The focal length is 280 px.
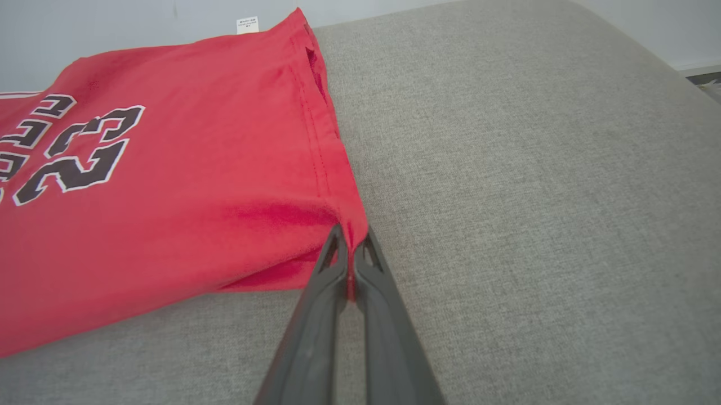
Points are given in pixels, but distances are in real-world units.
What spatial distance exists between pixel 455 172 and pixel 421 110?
0.06m

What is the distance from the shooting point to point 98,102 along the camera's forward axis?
234mm

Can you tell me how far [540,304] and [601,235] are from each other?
0.05 metres

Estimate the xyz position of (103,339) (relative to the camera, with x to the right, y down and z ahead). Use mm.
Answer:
(-127, 57, 130)

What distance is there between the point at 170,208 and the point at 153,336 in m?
0.07

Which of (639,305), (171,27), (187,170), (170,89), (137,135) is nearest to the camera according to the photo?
(639,305)

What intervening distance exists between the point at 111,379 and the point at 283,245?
0.327 ft

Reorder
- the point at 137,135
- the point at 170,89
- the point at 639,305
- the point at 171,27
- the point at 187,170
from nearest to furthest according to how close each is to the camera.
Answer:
the point at 639,305, the point at 187,170, the point at 137,135, the point at 170,89, the point at 171,27

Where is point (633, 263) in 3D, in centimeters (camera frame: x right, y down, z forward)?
(12.9, 1.9, 12.6)

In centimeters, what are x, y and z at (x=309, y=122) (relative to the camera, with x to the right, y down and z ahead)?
(-3.5, -6.9, 18.5)

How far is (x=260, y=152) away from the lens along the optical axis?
0.576ft

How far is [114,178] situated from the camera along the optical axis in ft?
0.58

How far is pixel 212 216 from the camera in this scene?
0.499 feet

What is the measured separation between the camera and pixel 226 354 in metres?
0.12

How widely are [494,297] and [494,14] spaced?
0.28 m

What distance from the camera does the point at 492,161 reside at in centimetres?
16.0

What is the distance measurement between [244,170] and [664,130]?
0.874 feet

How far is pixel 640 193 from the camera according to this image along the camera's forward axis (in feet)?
0.47

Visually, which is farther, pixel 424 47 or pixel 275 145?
pixel 424 47

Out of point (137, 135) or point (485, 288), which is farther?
point (137, 135)

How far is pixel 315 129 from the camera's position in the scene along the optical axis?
0.591 feet

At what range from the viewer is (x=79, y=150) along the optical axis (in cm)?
19.9
